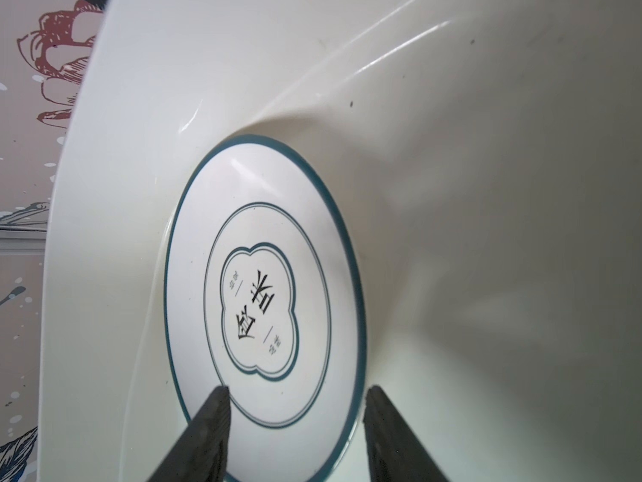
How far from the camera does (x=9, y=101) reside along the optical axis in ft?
0.811

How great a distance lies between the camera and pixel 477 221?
0.100 m

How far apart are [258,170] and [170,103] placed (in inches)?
2.05

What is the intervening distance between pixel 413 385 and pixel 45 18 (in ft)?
1.053

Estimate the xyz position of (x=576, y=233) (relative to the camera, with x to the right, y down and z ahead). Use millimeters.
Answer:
(69, -2, 85)

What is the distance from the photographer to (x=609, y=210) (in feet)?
0.264

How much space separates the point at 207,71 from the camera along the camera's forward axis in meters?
0.120

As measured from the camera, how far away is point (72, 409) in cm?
16.9

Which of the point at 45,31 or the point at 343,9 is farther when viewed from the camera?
the point at 45,31

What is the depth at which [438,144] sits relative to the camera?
107 mm

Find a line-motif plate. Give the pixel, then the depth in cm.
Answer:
[265, 315], 15.9 cm

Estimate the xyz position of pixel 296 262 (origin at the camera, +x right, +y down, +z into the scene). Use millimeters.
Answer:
(-13, 10, 145)

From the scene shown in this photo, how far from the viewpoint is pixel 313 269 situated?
0.138 metres

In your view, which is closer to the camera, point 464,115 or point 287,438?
point 464,115

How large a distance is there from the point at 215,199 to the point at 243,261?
0.041 metres

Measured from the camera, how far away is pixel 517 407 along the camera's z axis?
0.093m

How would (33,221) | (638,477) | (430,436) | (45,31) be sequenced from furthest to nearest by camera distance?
(33,221), (45,31), (430,436), (638,477)

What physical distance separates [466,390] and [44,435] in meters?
0.231
